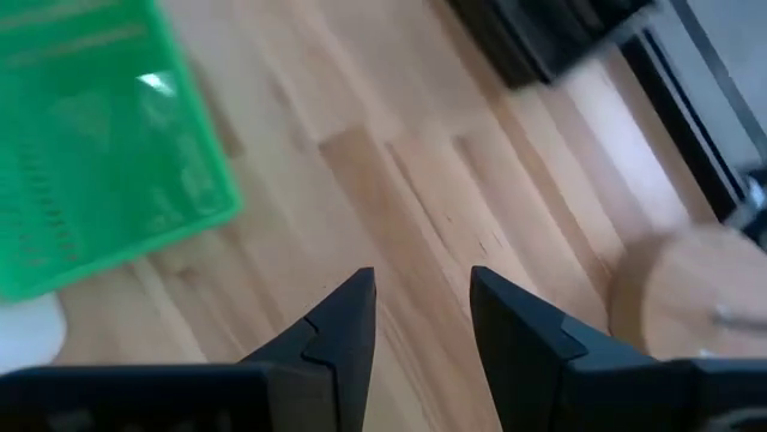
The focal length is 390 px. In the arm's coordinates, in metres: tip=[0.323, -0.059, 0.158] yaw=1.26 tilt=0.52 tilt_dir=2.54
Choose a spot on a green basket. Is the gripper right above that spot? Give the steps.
Green basket: at (118, 185)
Where the gripper would land: (365, 276)
Gap right in the image ≈ -0.161 m
Gap up in the image ≈ 0.059 m
Image right, in the arm's axes = (cos(yaw), sin(yaw)) = (cos(1.26), sin(1.26)) = (0.306, 0.952)
Image up, in the arm's axes = (-sin(yaw), cos(yaw)) = (-0.952, 0.306)
Move = gap right × image right + gap up × image up = -0.161 × (0.306, 0.952) + 0.059 × (-0.952, 0.306) = (-0.105, -0.135) m
Goal = tip + move = (0.323, -0.059) + (-0.105, -0.135) = (0.218, -0.194) m
Distance to move = √((-0.105)² + (-0.135)²) = 0.171 m
Lined up (within 0.02 m)? 0.171 ≥ 0.02, so no
